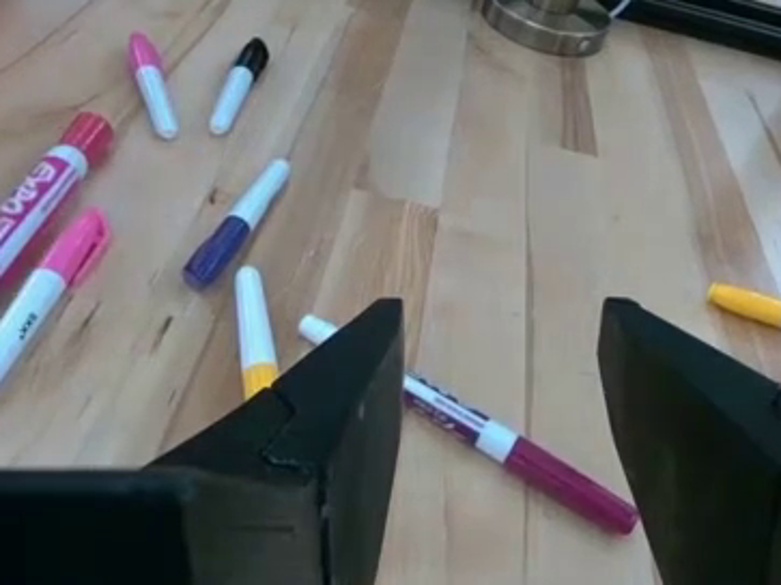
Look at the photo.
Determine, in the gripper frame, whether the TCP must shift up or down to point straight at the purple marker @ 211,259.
down
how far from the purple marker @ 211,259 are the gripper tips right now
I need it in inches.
7.5 inches
